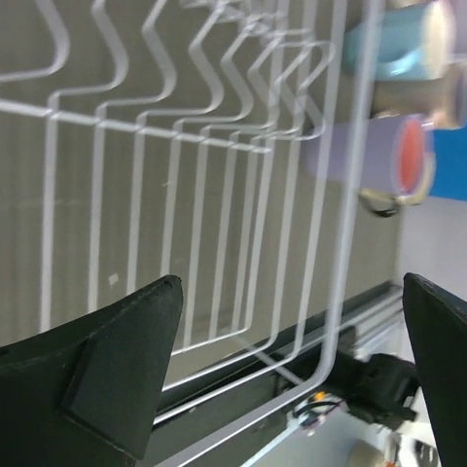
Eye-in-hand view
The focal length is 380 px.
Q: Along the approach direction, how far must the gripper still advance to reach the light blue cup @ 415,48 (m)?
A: 0.343 m.
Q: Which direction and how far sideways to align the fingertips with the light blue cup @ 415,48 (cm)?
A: Right 13.6 cm.
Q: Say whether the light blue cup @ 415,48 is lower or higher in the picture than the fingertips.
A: Higher.
